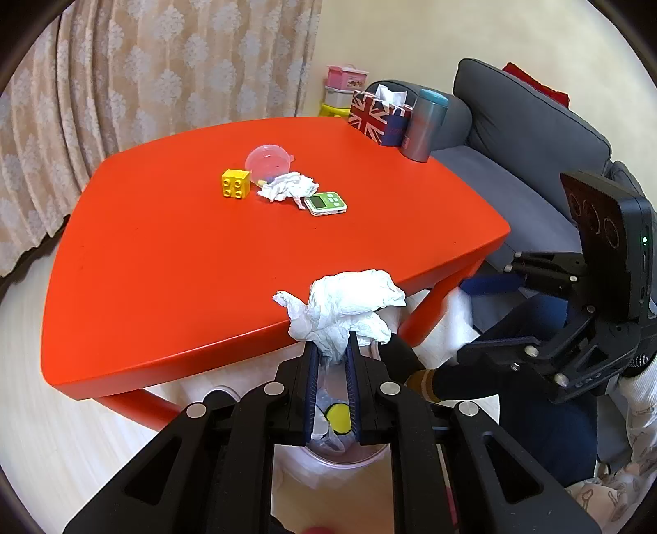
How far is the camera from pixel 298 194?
0.29 m

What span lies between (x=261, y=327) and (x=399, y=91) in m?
0.70

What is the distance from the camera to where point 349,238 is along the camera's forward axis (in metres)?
0.28

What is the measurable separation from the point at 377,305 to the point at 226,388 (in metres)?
0.58

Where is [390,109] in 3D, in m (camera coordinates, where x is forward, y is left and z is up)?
(0.427, -0.122, 0.348)

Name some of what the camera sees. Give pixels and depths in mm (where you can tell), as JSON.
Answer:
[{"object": "grey-and-teal tumbler", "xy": [423, 125], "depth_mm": 414}, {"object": "crumpled white paper tissue", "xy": [345, 308], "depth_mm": 107}, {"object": "Union Jack tissue box", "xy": [376, 115], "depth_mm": 468}, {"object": "clear pink plastic dome lid", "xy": [269, 162]}, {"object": "yellow toy building brick", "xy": [235, 184], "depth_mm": 277}, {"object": "green-and-white digital timer", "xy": [326, 203], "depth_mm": 304}]

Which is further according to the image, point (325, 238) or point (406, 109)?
point (406, 109)

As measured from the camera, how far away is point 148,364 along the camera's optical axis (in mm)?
154

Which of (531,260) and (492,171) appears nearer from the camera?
(531,260)

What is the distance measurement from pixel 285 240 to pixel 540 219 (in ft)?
2.59

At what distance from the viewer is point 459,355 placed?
0.462 feet

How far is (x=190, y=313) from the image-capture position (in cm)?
18.9

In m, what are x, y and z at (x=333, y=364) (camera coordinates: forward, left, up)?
(0.114, -0.001, -0.040)

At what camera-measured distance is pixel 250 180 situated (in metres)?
0.32

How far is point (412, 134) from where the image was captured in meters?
0.44

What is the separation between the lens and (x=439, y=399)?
1.584ft

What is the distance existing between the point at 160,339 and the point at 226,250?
0.11 m

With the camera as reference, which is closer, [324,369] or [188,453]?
[188,453]
